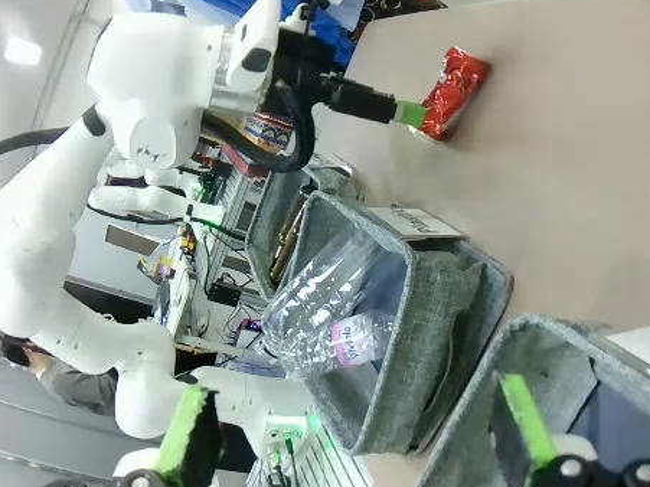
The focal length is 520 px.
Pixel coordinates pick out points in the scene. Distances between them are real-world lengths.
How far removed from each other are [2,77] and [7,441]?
3.095 metres

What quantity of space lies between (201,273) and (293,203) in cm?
174.0

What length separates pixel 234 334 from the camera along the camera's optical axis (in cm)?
280.2

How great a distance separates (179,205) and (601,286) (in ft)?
5.862

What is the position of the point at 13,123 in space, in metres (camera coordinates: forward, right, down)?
(4.258, -2.973, -1.135)

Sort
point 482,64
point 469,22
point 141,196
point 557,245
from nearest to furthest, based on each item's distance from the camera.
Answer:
1. point 557,245
2. point 482,64
3. point 469,22
4. point 141,196

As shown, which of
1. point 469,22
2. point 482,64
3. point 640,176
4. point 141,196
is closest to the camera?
point 640,176

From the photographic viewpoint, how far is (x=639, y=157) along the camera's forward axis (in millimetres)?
362

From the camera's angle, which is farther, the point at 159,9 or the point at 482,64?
the point at 159,9

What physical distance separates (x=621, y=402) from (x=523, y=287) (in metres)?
0.156

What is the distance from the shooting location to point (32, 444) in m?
3.773

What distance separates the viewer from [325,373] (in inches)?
25.14

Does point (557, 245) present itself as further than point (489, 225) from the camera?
No

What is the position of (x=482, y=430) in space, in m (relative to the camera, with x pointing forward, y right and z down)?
(0.366, 0.118, 0.142)

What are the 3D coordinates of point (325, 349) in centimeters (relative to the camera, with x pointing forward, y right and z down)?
(58.9, 0.0, 12.1)

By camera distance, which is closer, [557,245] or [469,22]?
[557,245]

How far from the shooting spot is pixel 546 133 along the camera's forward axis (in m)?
0.471

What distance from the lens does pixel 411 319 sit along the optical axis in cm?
43.5

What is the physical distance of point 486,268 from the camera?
485 mm

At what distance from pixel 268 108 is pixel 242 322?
93.94 inches

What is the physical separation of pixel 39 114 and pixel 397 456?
5539 millimetres

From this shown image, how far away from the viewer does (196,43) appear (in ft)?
1.519

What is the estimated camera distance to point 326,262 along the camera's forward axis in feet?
2.333
